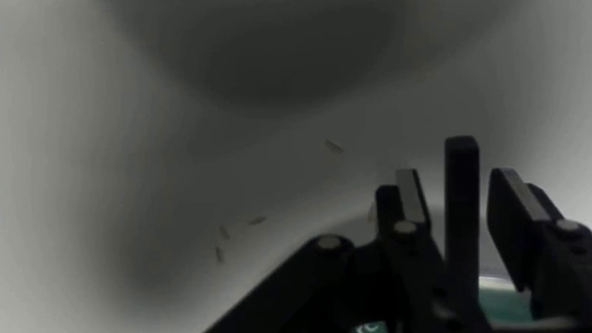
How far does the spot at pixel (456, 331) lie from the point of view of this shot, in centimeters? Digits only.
8.7

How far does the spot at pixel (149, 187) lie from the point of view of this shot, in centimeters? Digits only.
23.5

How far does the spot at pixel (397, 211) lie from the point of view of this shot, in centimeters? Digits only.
13.5

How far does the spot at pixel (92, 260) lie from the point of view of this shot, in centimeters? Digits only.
24.2

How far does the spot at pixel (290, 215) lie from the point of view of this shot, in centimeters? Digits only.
23.1

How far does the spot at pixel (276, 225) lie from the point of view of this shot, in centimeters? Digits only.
23.2

